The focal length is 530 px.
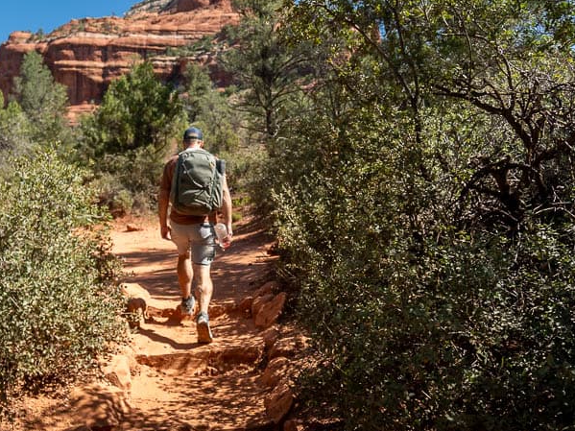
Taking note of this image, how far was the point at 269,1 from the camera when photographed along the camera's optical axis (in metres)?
13.0

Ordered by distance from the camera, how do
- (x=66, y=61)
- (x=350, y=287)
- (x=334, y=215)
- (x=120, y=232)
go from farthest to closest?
(x=66, y=61)
(x=120, y=232)
(x=334, y=215)
(x=350, y=287)

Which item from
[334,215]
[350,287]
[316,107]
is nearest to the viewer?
[350,287]

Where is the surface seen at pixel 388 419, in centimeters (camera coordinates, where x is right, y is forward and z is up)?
(42, 247, -86)

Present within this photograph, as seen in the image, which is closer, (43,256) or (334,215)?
(43,256)

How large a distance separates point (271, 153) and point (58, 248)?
25.6 feet

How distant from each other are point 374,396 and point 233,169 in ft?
51.3

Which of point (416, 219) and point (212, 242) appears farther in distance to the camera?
point (212, 242)

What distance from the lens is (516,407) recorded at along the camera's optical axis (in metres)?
2.18

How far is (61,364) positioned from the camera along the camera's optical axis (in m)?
3.74

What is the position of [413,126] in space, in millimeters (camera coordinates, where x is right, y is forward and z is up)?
(929, 4061, 686)

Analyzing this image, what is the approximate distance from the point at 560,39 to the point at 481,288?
1582mm

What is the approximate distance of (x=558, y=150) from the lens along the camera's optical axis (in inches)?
139

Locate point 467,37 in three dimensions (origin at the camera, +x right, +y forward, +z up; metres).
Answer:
(1.20, 3.61, 1.21)

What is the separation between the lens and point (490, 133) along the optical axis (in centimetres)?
417

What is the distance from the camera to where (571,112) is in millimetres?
3487

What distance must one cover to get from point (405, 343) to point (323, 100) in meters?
6.22

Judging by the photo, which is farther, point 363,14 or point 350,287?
point 363,14

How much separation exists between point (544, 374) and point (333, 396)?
3.52 ft

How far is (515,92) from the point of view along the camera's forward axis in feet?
11.3

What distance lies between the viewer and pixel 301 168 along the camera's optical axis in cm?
848

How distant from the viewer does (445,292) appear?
256 cm

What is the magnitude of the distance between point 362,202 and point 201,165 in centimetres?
178
